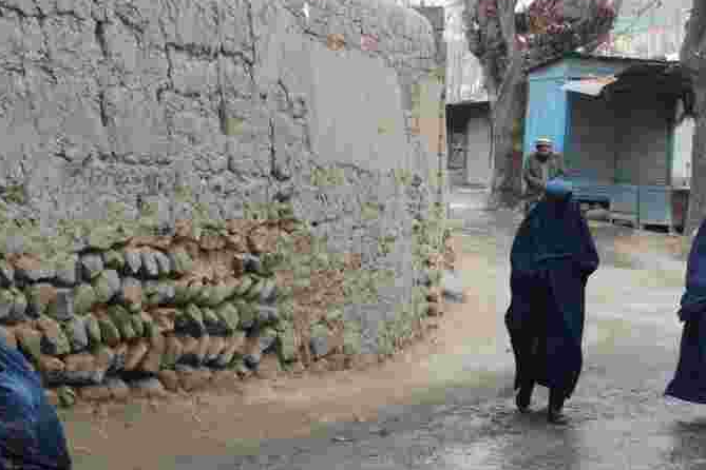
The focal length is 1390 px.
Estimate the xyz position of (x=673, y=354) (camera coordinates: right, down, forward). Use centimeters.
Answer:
(236, 88, 1036)

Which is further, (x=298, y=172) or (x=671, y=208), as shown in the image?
(x=671, y=208)

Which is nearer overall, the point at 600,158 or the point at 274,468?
the point at 274,468

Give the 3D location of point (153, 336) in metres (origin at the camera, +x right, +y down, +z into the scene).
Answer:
(-0.99, 0.51, 6.87)

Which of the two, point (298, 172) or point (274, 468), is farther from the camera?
point (298, 172)

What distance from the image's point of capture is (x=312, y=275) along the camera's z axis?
832cm

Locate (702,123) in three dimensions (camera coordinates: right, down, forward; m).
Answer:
(4.25, -1.36, 17.10)

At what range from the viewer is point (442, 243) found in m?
11.9

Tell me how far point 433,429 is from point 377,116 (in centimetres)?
270

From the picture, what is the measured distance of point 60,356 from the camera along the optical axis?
20.5ft

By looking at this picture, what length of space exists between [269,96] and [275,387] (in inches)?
64.7

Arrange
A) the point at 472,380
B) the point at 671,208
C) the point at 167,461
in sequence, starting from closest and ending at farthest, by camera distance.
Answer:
the point at 167,461 → the point at 472,380 → the point at 671,208

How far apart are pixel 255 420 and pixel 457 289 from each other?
5740 mm

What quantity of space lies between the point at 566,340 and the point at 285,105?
2049mm

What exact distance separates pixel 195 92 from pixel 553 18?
15099 mm

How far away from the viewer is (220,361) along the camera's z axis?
7462mm

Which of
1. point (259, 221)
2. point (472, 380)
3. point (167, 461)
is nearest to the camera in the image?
point (167, 461)

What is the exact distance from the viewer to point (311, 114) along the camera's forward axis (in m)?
8.20

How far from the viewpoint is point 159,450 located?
20.7ft

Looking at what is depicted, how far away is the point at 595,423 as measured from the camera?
24.4 feet

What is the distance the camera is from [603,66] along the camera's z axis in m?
20.4

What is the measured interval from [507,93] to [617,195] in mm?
2244

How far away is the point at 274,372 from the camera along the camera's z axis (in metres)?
7.97
